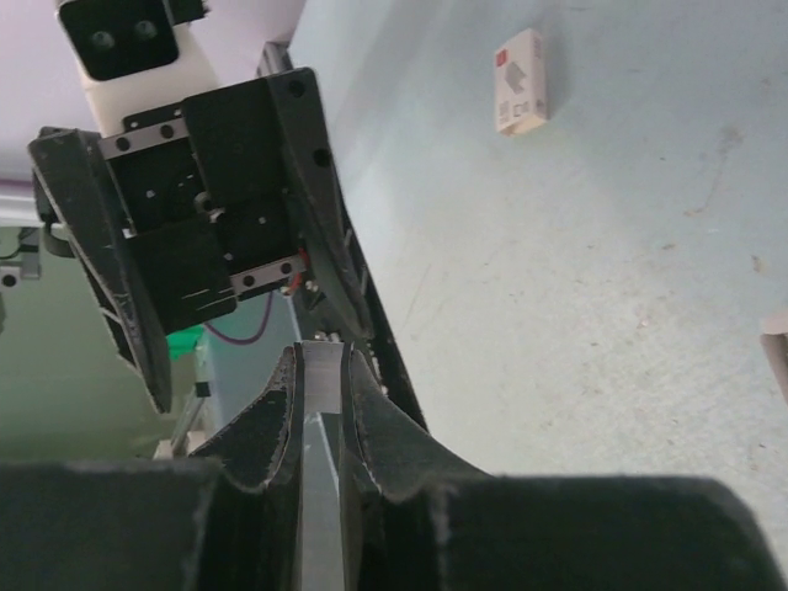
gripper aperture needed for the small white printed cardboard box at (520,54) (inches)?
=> The small white printed cardboard box at (520,54) is roughly 1.2 inches across.
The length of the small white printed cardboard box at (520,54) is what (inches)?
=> End to end, the small white printed cardboard box at (520,54) spans about 2.3 inches.
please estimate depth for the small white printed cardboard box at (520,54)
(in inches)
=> The photo places the small white printed cardboard box at (520,54) at a depth of 12.4 inches.
